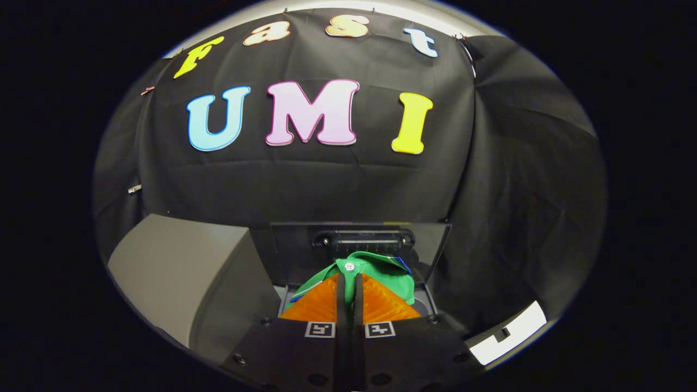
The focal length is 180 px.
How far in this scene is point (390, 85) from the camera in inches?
21.94

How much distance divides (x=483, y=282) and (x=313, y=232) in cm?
84.5

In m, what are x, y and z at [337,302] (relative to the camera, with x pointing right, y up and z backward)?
(-0.010, -0.075, -0.092)

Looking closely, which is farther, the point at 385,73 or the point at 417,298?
the point at 385,73

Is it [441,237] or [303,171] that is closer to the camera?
[441,237]

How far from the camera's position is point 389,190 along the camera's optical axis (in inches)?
30.31

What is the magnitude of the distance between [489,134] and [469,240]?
0.604 meters

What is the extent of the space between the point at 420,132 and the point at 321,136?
0.416 meters

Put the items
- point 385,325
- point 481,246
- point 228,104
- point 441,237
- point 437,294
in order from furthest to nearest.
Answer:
point 437,294 > point 481,246 > point 228,104 > point 441,237 > point 385,325

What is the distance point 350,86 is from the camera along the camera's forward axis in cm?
54.7

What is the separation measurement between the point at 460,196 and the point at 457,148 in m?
0.283

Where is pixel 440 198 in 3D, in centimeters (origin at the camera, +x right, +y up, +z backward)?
(44.5, 0.3, -81.7)

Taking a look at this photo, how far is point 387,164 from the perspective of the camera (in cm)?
71.5

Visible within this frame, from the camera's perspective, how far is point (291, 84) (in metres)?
0.505

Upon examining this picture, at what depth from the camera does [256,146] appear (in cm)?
60.5

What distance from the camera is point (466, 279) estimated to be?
2.244ft

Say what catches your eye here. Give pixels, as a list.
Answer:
- white panel [524, 324]
- washing machine [179, 272]
- green garment [384, 273]

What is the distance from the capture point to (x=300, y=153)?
0.653 meters
